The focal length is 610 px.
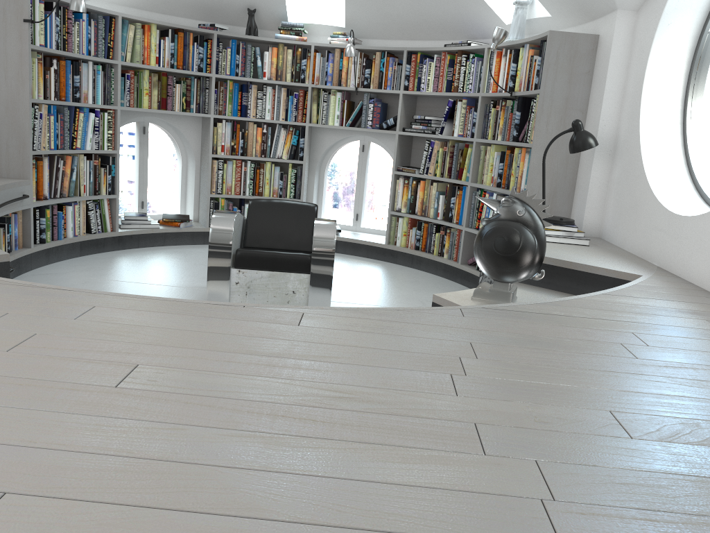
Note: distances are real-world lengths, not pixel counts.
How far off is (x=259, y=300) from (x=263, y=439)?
9.60 feet

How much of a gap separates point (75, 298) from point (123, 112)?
169 inches

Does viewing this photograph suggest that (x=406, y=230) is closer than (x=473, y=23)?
No

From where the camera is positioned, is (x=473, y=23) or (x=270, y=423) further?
(x=473, y=23)

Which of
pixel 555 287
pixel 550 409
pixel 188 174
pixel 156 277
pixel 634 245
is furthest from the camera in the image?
pixel 188 174

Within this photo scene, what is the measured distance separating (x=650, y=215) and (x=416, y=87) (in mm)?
2854

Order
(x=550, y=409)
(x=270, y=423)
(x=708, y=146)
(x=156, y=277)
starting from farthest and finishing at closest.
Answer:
(x=708, y=146) → (x=156, y=277) → (x=550, y=409) → (x=270, y=423)

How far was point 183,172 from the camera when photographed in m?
6.42

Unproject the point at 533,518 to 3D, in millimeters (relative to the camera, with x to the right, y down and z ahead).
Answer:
(290, 439, 1000)

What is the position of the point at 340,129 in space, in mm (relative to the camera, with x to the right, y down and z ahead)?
(-149, -1244, 6453)

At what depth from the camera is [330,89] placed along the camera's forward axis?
6.16 m

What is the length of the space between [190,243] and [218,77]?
164 cm

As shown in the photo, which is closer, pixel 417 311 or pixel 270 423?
pixel 270 423

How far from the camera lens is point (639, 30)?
3878mm

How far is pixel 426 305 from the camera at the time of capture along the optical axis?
4721 millimetres

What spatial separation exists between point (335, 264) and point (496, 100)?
81.4 inches

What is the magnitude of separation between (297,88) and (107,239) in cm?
243

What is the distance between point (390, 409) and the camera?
1341 mm

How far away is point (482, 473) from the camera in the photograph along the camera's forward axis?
1119 mm

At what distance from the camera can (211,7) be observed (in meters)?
5.88

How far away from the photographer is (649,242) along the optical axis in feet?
11.4

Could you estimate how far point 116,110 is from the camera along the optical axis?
210 inches

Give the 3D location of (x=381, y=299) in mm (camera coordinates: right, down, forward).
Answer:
(207, 398, 4760)
